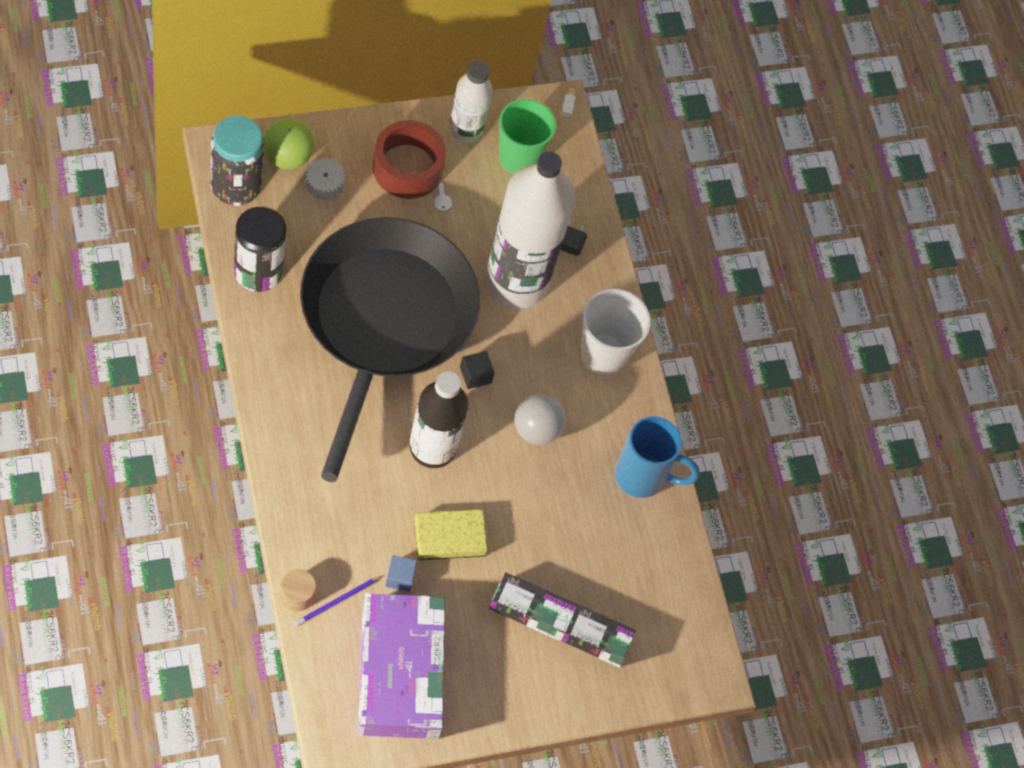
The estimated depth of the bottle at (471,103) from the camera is 3.1 m.
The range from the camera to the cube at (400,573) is 2.8 m.
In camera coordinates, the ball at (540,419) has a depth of 2.9 m.
